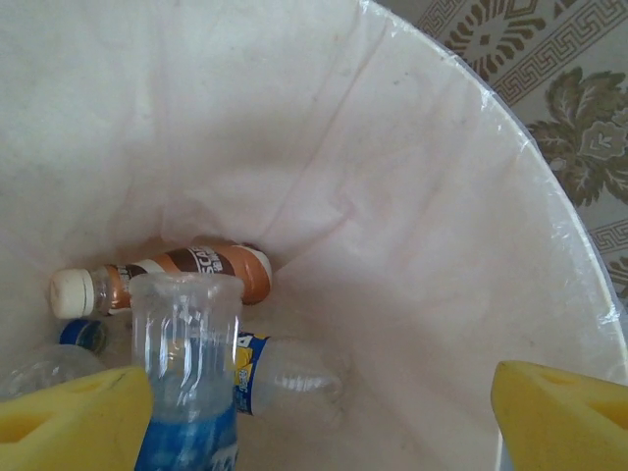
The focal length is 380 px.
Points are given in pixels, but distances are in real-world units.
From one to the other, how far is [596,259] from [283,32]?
140 mm

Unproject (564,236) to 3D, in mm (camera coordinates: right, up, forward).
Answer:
(89, -1, 136)

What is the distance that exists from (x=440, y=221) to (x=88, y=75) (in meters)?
0.161

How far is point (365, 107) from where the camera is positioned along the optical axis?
172mm

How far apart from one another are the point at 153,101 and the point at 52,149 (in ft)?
0.164

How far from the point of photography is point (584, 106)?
0.164 metres

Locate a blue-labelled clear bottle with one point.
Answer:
(187,393)

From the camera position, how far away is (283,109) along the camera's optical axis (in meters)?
0.186

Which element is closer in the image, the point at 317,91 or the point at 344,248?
the point at 317,91

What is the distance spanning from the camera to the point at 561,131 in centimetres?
17.6

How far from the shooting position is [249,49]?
6.08 inches

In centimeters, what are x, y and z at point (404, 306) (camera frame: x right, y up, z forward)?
(5.1, -4.1, 22.3)

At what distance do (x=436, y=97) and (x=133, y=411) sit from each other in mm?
144

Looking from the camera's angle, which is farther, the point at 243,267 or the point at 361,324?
the point at 243,267

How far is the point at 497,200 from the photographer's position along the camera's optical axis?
15.4 centimetres

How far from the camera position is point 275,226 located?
0.280 metres

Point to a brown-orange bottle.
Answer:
(188, 267)

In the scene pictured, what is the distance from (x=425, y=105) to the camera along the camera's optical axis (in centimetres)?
15.5

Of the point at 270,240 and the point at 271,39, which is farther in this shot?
the point at 270,240
